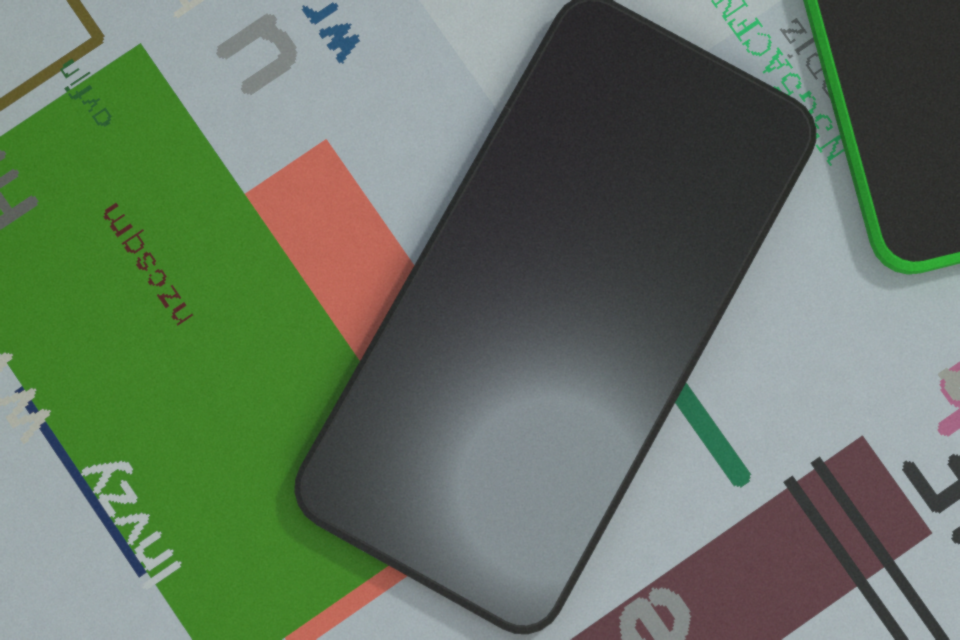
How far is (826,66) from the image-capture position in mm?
595

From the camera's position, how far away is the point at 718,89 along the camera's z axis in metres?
0.593

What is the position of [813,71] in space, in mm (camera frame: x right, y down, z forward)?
(81, -60, 602)

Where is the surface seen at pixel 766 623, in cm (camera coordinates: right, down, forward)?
(6.7, 7.1, 58.4)

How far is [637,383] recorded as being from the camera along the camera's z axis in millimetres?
583

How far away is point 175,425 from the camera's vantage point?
0.590m

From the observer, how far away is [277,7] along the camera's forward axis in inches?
23.77

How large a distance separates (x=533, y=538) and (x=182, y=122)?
0.131 metres

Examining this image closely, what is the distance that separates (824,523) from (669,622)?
4.3 centimetres

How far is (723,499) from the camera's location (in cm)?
58.8

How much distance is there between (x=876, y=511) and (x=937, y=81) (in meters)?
0.103

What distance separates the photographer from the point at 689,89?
0.593 metres

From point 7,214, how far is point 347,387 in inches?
3.65

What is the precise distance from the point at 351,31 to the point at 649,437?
122mm

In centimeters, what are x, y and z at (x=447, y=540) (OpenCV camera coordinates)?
(-0.8, 5.1, 57.8)

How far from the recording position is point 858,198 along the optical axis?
0.595m

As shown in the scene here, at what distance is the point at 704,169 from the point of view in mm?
590

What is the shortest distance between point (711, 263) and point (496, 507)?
77mm
